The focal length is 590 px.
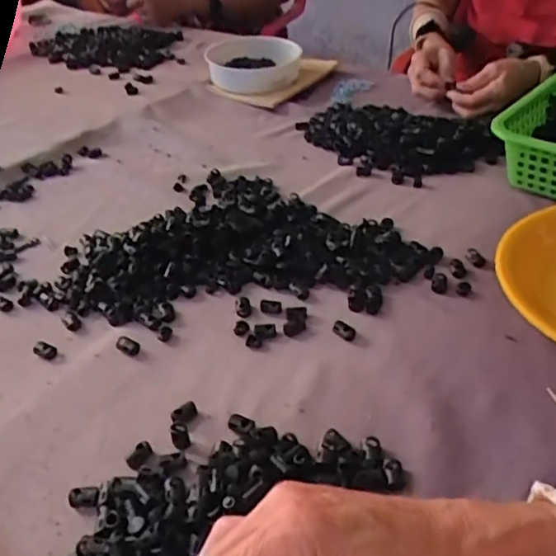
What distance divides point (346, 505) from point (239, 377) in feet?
0.883

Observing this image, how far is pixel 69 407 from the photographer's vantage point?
1.597ft

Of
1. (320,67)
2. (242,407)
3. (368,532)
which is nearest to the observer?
(368,532)

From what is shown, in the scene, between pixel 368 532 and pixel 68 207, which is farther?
pixel 68 207

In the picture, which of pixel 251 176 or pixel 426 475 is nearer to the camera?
pixel 426 475

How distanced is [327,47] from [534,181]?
1.624 m

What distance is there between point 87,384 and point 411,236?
1.210 feet

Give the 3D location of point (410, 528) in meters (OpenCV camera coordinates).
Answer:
(0.053, 0.100, 0.237)

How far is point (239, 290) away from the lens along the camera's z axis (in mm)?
589

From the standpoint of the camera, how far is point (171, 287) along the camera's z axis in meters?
0.587

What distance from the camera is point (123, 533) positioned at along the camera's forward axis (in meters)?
0.375

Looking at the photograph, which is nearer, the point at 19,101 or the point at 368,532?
the point at 368,532

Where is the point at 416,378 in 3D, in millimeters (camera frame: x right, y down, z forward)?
(113, 82, 485)

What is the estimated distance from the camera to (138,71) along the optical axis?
108.3cm

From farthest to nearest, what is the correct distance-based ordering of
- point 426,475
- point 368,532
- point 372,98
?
point 372,98, point 426,475, point 368,532

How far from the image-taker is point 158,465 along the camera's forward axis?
0.427 metres

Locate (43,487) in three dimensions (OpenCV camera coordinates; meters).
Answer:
(-0.169, 0.151, 0.428)

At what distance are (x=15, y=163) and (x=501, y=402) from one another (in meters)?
0.701

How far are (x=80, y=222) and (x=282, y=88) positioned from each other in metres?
0.483

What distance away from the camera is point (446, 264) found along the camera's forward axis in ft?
1.954

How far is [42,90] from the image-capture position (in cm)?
103.1

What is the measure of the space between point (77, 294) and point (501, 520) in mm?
457

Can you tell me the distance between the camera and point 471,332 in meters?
0.523
